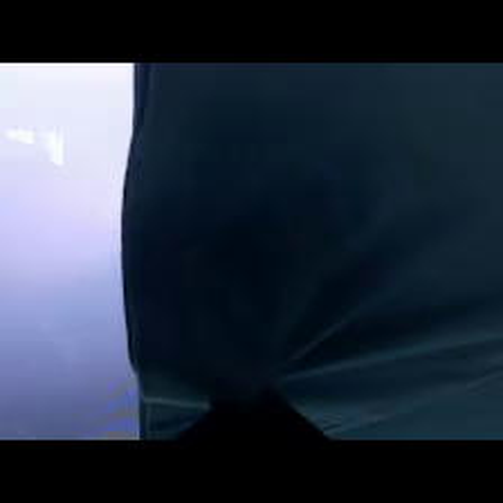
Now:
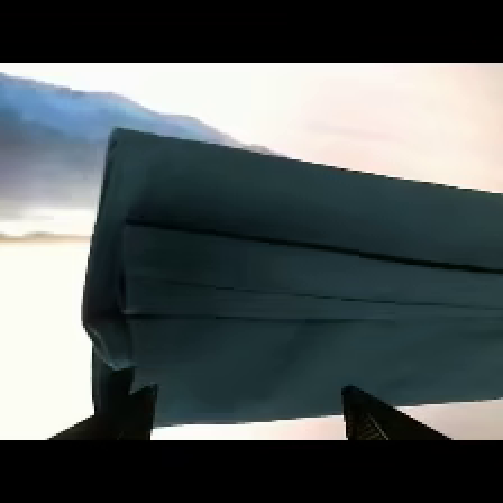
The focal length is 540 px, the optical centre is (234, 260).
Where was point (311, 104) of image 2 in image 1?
out of view
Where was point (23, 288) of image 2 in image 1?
[65, 248]
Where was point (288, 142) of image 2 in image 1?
out of view
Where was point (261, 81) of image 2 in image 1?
out of view
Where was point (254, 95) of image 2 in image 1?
out of view
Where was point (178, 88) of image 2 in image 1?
out of view
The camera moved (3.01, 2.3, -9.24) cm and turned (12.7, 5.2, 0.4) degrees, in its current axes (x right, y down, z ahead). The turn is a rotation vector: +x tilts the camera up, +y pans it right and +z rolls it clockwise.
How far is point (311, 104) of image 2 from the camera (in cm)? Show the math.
In image 1: out of view, so can't triangulate
Estimated depth ≈ 31.2 cm
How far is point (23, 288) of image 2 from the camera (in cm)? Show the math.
In image 1: (65, 248)
Lens distortion: small
Corrected for the turn = (65, 248) rotated by (-12.7, -5.2, -0.4) degrees = (5, 372)
Shift in y = 372 − 288 = 84 px
Pixels from centre = 372 − 260 = 112 px
Depth = (focal length × move down − pixels from centre × move ahead) / shift = (540 × 2.3 − 112 × (-9.24)) / 84 = (1242 − (-1034.88)) / 84 = 2276.88 / 84 = 27.1 cm
